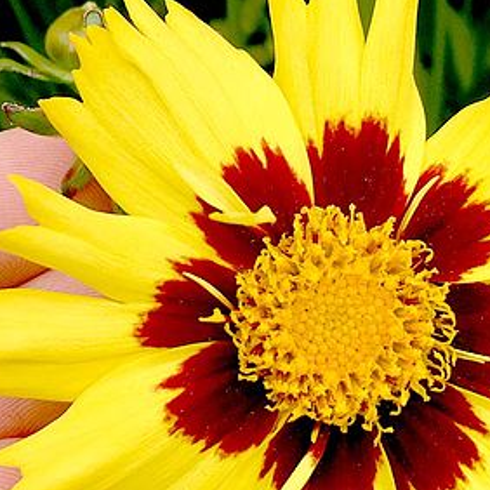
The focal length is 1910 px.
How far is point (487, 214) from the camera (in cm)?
17.9
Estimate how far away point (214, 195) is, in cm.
17.4
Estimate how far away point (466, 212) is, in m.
0.18
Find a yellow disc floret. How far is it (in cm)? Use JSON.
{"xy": [343, 322], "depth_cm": 18.1}
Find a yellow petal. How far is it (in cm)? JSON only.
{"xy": [398, 52], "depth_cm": 17.7}
